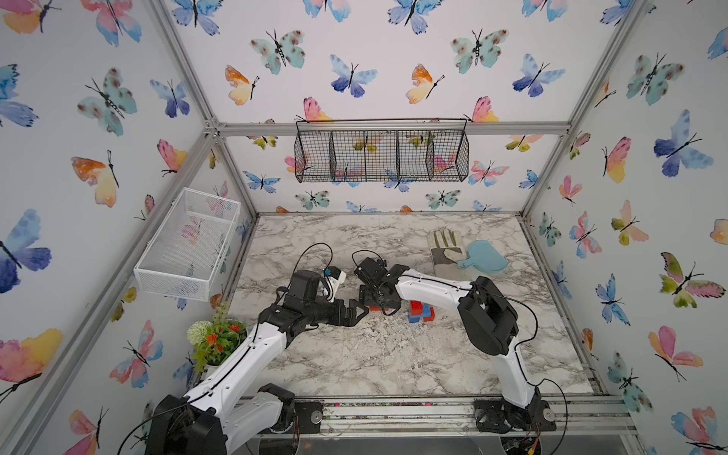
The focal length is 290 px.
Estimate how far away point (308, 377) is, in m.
0.82
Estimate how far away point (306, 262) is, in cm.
107.4
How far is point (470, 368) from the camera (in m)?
0.84
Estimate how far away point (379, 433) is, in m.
0.74
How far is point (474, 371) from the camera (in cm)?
83.3
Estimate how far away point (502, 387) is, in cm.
65.0
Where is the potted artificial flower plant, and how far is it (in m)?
(213, 341), 0.691 m
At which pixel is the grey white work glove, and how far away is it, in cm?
(452, 242), 112.3 cm
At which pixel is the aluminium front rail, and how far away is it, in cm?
(417, 415), 76.4 cm
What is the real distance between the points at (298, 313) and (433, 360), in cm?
45.3
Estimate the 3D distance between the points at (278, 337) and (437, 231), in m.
0.78
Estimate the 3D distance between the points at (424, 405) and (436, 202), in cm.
77.7
